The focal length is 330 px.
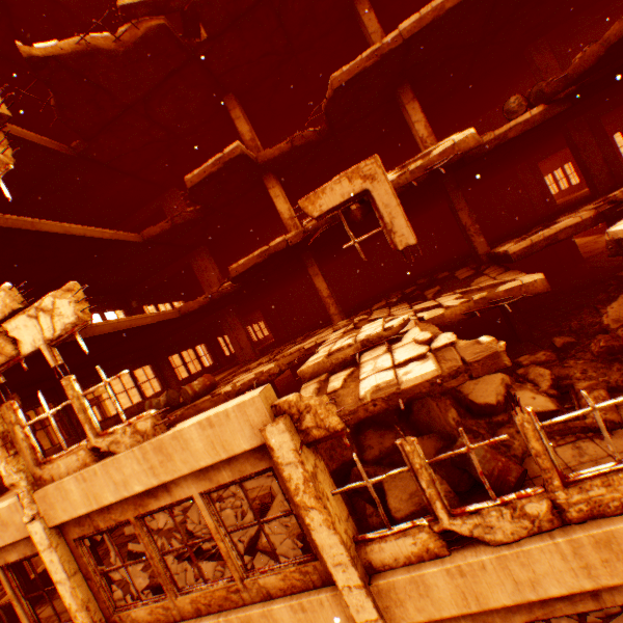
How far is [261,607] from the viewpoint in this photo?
5.00 meters

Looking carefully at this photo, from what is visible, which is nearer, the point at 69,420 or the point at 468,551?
the point at 468,551

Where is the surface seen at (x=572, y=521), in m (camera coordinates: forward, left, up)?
(3.96, -3.12, -2.51)

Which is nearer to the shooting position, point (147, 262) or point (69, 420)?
point (69, 420)

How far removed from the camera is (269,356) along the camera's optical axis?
12.8 m

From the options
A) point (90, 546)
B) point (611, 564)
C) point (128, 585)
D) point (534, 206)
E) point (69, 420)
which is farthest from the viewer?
point (534, 206)

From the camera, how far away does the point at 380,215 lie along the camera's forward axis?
6.22m

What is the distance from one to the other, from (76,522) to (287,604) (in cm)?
395

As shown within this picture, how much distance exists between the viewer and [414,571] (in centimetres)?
438

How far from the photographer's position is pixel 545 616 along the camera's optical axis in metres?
4.16

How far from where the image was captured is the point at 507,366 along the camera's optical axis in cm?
399

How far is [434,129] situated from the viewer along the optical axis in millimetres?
15163

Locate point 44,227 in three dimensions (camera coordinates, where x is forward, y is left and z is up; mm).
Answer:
(8617, 6940, 2170)

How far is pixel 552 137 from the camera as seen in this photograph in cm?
1324

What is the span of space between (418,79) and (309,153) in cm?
398

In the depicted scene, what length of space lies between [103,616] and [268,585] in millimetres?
3449

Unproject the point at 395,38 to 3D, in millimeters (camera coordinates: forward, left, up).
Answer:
(8338, -2086, 6800)

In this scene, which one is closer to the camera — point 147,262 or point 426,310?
point 426,310

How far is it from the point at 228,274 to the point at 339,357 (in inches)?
759

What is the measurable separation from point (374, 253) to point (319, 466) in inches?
595

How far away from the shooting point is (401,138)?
1432cm

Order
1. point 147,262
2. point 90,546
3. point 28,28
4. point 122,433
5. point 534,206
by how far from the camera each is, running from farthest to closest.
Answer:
point 534,206, point 147,262, point 28,28, point 90,546, point 122,433

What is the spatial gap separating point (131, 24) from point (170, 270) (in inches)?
374
